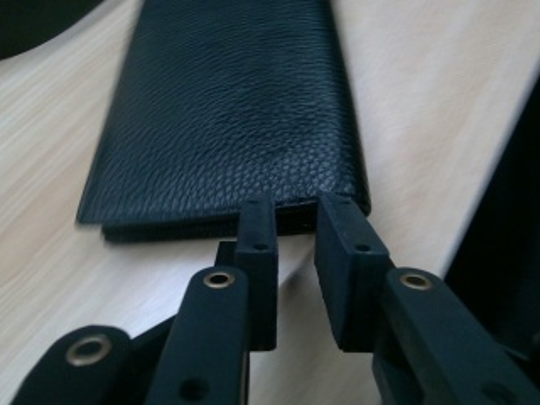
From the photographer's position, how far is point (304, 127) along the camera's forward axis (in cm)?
13.2

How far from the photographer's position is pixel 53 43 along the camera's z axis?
0.691ft

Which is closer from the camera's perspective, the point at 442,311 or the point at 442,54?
the point at 442,311

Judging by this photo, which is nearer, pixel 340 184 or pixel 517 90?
pixel 340 184

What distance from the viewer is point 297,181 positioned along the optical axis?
0.344ft

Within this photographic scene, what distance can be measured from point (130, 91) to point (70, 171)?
43 mm

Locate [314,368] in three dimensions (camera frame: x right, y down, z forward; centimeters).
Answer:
(1.3, 4.7, 10.3)

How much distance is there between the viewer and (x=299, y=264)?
0.343 feet

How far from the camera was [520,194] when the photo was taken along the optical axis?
11.9 centimetres

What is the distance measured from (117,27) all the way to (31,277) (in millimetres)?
149

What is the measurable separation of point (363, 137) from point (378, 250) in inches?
2.98

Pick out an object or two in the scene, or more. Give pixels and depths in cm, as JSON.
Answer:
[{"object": "wallet", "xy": [232, 108], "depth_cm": 13.5}]

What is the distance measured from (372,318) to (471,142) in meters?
0.087

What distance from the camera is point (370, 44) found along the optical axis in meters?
0.164

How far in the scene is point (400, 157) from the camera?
0.434 ft

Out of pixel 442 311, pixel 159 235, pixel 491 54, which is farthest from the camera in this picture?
pixel 491 54

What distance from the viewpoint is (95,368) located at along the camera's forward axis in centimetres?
5.2

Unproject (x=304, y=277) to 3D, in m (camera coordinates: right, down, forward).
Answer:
(0.010, 0.022, 0.110)
